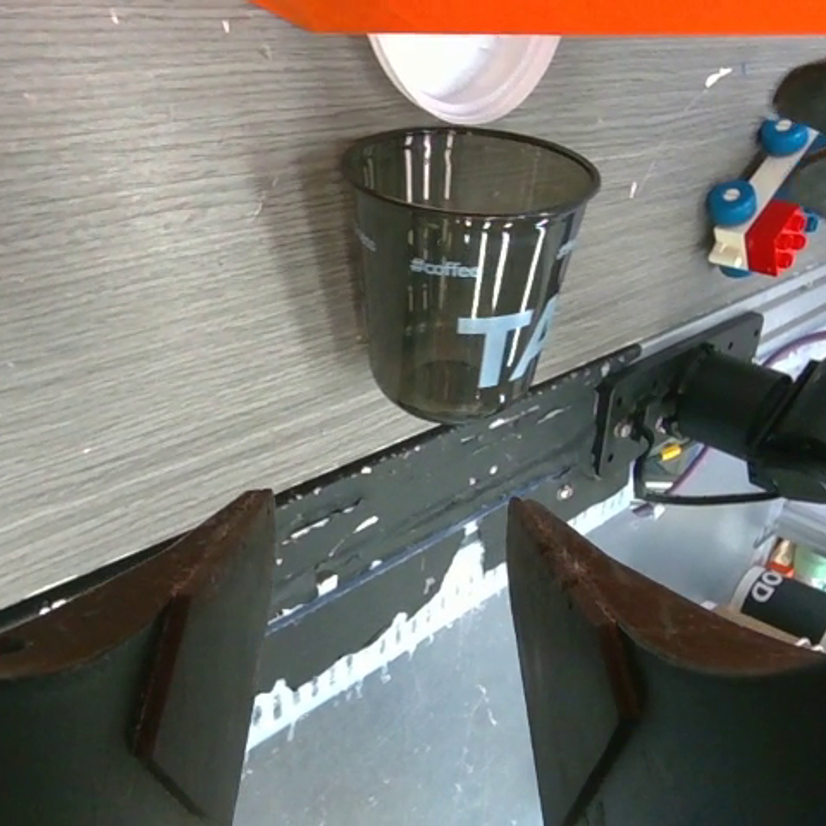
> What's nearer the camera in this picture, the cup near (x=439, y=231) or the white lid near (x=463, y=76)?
the cup
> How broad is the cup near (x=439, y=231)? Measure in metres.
approximately 0.070 m
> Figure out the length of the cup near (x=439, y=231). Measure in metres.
approximately 0.105 m
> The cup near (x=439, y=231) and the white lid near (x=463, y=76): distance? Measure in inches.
approximately 4.1 in
